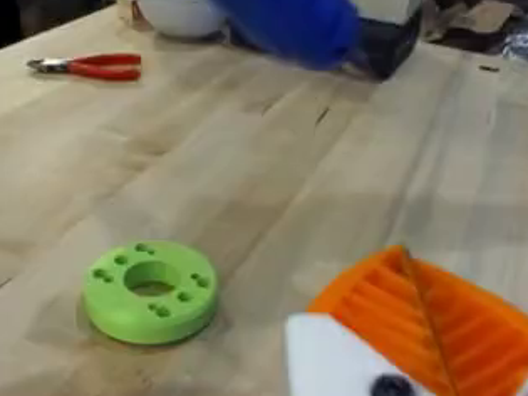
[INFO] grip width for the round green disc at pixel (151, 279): 8.4 cm.
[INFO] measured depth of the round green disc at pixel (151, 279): 41.9 cm.
